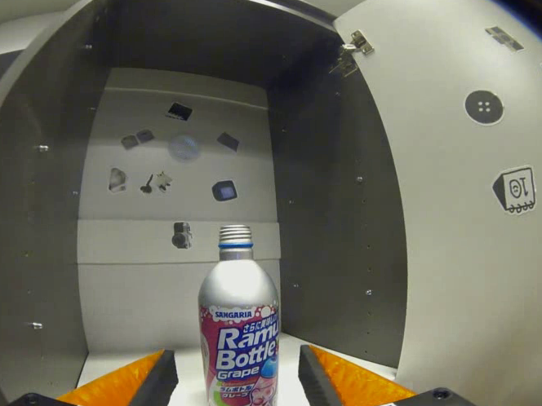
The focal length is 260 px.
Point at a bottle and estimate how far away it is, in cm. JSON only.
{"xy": [239, 328], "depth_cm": 17.6}
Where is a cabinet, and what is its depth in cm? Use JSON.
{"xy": [41, 206], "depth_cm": 18.7}
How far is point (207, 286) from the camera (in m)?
0.19
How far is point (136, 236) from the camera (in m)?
0.39
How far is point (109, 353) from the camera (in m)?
0.35
